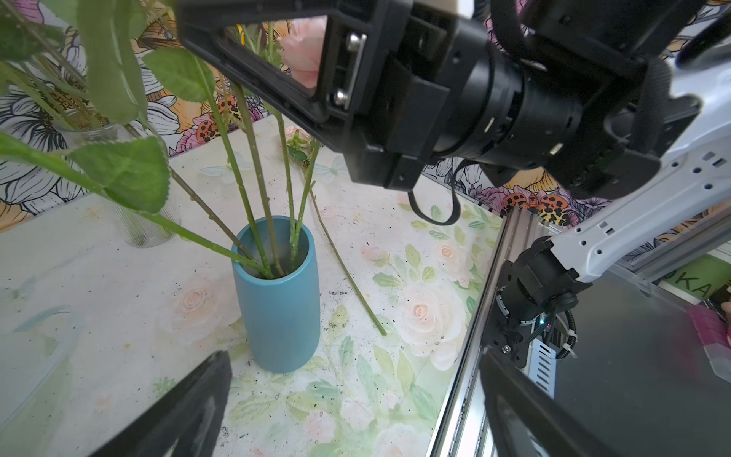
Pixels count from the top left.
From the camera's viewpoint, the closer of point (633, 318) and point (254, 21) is point (254, 21).
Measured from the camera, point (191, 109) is 0.606 meters away.
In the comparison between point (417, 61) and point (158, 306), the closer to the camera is point (417, 61).
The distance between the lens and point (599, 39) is 0.113 meters.
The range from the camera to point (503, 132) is 0.139 meters.
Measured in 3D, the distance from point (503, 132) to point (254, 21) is 0.127 meters.
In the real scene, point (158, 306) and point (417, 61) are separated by 0.465 meters, point to point.
